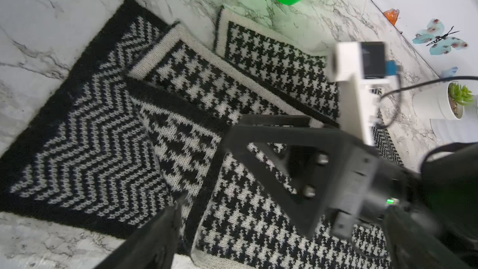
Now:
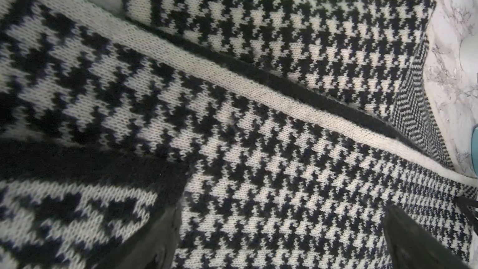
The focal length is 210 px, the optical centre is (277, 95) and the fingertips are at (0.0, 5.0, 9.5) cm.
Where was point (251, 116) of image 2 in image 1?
[269, 111]
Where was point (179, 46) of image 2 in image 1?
[237, 70]
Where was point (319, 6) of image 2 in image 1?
[308, 59]
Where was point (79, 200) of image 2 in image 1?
[191, 128]
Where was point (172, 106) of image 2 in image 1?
[231, 97]
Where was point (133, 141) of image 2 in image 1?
[212, 110]
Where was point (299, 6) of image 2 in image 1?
[298, 58]
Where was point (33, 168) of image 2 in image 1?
[179, 109]
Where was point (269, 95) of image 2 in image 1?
[279, 101]
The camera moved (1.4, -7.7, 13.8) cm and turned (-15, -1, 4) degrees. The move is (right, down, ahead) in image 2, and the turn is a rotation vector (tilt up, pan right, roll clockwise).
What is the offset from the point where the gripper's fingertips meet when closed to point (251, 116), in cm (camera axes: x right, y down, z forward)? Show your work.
Same point in image 1: (269, 111)
Lens distortion: small
Without the rotation = (269, 111) rotated by (15, 1, -4) degrees = (272, 56)
Disparity in y = 56 - 116 = -60 px
Pixels from centre = 56 - 95 = -39 px
Depth = (focal length · move down - pixels from centre · move ahead) / disparity = (210 · (-7.7) - (-39) · 13.8) / (-60) = (-1617 - (-538.2)) / (-60) = -1078.8 / (-60) = 18.0 cm
Right of the camera = (x - centre x) · depth / focal length = (251 - 277) · 18.0 / 210 = -2.2 cm
Down from the camera = (y - centre y) · depth / focal length = (116 - 95) · 18.0 / 210 = 1.8 cm
From the fingertips = (right, down, depth) - fingertips = (-2.2, 1.8, 18.0) - (0.0, 5.0, 9.5) = (-2.2, -3.2, 8.5) cm
Between the fingers? no
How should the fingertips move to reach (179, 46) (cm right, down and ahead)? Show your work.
Same point in image 1: (237, 70)
Lens distortion: small
Without the rotation = (237, 70) rotated by (15, 1, -4) degrees = (234, 14)
Disparity in x = 234 - 179 = 55 px
Pixels from centre = 234 - 277 = -43 px
Depth = (focal length · move right - pixels from centre · move ahead) / disparity = (210 · 1.4 - (-43) · 13.8) / 55 = (294 - (-593.4)) / 55 = 887.4 / 55 = 16.1 cm
Right of the camera ≈ -7.5 cm
Down from the camera ≈ -3.5 cm
From the fingertips = (right, down, depth) - fingertips = (-7.5, -3.5, 16.1) - (0.0, 5.0, 9.5) = (-7.5, -8.5, 6.6) cm
Between the fingers? no
